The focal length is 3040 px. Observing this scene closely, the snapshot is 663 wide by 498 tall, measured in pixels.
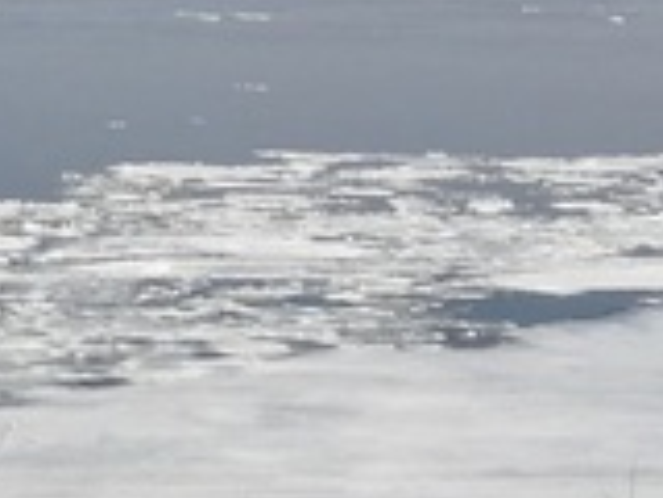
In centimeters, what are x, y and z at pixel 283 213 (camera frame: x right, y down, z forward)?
(-34, -25, 2166)

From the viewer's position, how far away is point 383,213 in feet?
71.7

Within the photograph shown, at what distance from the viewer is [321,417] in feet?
51.9

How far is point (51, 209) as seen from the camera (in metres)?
21.5

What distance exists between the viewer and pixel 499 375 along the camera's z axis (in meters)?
16.9

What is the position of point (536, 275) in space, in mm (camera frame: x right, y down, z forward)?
(1278, 169, 19815)

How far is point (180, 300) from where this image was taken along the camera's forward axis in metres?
18.7

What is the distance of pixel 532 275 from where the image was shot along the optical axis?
65.0 feet

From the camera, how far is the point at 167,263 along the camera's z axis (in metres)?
19.7

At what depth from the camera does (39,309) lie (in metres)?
18.1

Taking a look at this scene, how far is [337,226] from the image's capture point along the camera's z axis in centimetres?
2123
